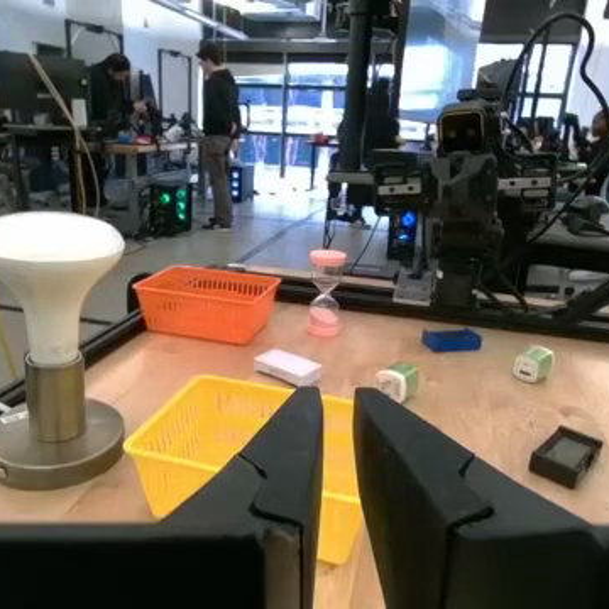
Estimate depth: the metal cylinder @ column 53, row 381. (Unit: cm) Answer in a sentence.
From where the picture was taken, the metal cylinder @ column 53, row 381 is about 38.0 centimeters away.
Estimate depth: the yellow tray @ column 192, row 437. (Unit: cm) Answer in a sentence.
From where the picture was taken, the yellow tray @ column 192, row 437 is about 40.7 centimeters away.
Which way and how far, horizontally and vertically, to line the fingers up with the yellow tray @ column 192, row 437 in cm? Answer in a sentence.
To aim the arm at the yellow tray @ column 192, row 437, jog it 8.0 centimeters to the left and 17.1 centimeters down.
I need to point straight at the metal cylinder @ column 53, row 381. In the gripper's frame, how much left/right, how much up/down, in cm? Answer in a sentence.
Aligning the claw with the metal cylinder @ column 53, row 381 in the gripper frame takes 17.2 centimeters to the left and 12.0 centimeters down.
